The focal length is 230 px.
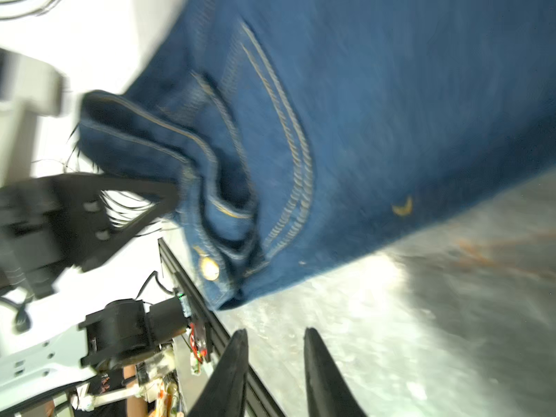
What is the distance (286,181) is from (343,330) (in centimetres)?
8.5

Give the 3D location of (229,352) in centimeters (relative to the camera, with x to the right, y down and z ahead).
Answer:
(-1.6, 4.5, 7.9)

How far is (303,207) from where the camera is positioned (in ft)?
0.430

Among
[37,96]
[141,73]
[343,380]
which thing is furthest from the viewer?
[141,73]

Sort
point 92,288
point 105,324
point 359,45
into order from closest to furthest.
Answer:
point 359,45 → point 105,324 → point 92,288

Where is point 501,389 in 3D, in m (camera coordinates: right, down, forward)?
(0.074, 0.056, 0.078)

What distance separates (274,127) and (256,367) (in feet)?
0.728

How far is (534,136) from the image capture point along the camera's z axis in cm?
6.3

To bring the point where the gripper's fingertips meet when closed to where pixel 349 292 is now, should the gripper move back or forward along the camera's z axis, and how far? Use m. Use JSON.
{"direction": "forward", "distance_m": 0.030}

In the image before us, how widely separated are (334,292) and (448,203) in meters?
0.075

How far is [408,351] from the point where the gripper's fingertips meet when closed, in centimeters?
5.9

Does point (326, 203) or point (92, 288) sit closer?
point (326, 203)

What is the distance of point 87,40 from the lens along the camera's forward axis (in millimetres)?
537

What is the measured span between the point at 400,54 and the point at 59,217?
0.207m

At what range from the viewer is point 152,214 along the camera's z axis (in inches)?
7.43

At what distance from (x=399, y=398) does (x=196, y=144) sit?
0.196m

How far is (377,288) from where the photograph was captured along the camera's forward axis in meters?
0.111

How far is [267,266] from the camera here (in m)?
0.171

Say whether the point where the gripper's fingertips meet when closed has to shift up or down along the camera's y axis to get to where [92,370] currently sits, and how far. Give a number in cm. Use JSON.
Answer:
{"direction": "down", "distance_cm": 15.1}

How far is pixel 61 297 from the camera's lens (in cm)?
58.9

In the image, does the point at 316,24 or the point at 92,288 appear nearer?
the point at 316,24

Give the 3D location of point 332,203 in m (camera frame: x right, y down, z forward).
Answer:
(0.027, -0.003, 0.117)

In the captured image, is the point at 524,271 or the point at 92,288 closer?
the point at 524,271

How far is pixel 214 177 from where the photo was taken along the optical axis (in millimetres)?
179

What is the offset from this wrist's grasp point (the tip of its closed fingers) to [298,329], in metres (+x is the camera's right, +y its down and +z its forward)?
(0.015, 0.031, 0.072)

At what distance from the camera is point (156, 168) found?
194 mm
